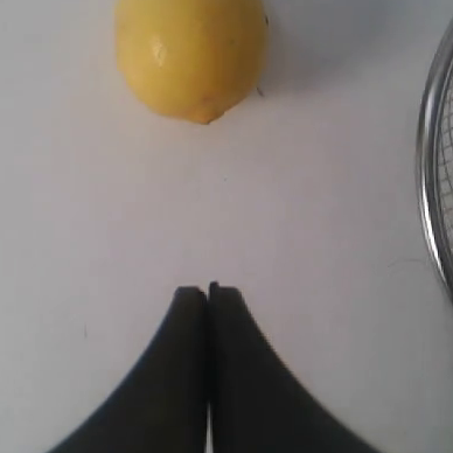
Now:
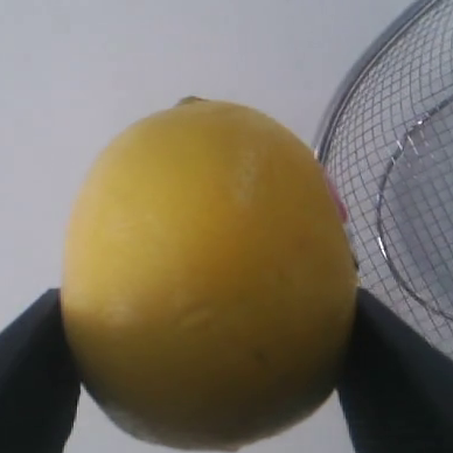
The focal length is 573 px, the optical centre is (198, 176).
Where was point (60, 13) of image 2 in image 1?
out of view
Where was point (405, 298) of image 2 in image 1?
out of view
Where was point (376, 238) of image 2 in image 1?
out of view
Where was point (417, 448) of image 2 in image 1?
on the gripper
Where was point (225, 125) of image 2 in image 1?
moved
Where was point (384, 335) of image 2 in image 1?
on the gripper
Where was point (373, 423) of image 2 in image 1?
on the gripper
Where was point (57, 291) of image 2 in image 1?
on the gripper
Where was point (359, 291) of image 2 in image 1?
on the gripper
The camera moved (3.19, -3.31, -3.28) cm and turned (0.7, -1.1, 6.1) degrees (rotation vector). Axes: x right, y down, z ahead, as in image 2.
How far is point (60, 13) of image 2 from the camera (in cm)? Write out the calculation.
Match in image 1: out of view, so can't triangulate
Depth ≈ 29.2 cm
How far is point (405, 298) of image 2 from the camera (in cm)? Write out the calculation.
Match in image 1: out of view, so can't triangulate
Depth ≈ 27.3 cm
